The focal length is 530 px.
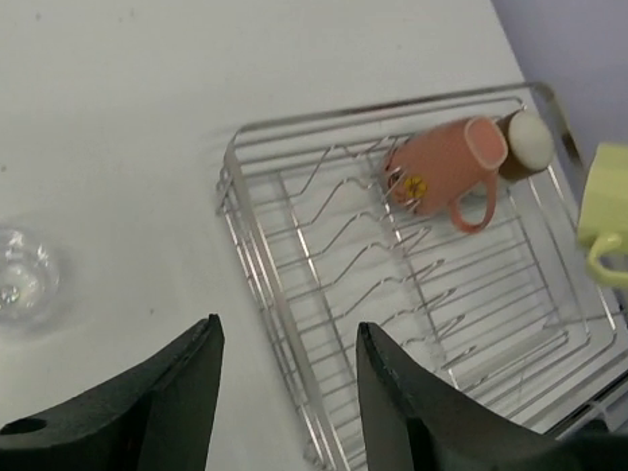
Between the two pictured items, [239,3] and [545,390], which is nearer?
[239,3]

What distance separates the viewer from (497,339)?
0.605 metres

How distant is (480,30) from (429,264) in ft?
1.219

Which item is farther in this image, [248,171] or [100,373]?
[248,171]

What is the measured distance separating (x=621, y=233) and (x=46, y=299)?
416 millimetres

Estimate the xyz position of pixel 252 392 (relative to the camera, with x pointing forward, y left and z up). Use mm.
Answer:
(452, 53, -137)

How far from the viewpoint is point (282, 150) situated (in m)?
0.537

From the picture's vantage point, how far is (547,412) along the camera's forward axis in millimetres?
609

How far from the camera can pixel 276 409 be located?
45.9cm

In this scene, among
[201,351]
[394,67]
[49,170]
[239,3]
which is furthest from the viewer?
[394,67]

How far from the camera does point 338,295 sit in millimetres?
520

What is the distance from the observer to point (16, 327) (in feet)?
1.257

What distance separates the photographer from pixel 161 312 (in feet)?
1.430

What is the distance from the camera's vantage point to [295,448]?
0.456m

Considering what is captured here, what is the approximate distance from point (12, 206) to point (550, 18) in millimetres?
726

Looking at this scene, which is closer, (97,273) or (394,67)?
(97,273)

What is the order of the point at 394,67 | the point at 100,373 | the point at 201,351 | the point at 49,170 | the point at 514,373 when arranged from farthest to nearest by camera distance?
1. the point at 394,67
2. the point at 514,373
3. the point at 49,170
4. the point at 100,373
5. the point at 201,351

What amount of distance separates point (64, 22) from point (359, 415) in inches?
17.47

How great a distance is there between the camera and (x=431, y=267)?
586mm

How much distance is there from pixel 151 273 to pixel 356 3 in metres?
0.416

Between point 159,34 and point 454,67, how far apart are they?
1.256 feet

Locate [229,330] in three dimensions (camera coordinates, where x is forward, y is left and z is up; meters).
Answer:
(0.459, 0.074, -0.084)

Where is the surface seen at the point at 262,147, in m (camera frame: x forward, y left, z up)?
(0.528, 0.051, 0.087)
